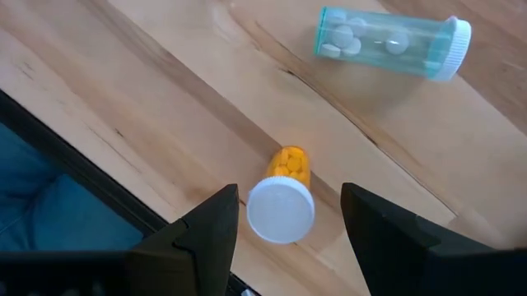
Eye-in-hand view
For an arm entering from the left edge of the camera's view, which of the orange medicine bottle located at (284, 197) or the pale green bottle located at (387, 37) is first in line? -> The orange medicine bottle
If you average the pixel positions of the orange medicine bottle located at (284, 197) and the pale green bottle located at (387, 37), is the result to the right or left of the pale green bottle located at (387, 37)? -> Left
